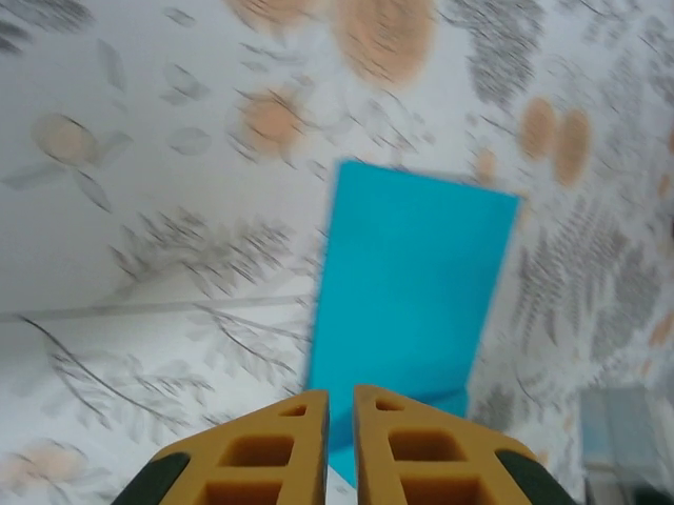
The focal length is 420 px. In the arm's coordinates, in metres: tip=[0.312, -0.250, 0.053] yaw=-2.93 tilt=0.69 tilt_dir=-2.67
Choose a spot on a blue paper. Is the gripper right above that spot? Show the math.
Blue paper: at (417, 242)
Spot straight below the gripper: (252, 338)
Error right in the image ≈ 0.072 m
Error up in the image ≈ 0.017 m
Image right, in the arm's axes = (cos(yaw), sin(yaw)) = (cos(-2.93), sin(-2.93)) = (-0.978, -0.210)
Image up, in the arm's axes = (-sin(yaw), cos(yaw)) = (0.210, -0.978)
Move = error right × image right + error up × image up = 0.072 × (-0.978, -0.210) + 0.017 × (0.210, -0.978) = (-0.067, -0.032) m
Target = tip + move = (0.312, -0.250) + (-0.067, -0.032) = (0.245, -0.282) m
Length of the move = √((-0.067)² + (-0.032)²) = 0.074 m
Lined up (within 0.02 m)? 0.074 ≥ 0.02, so no
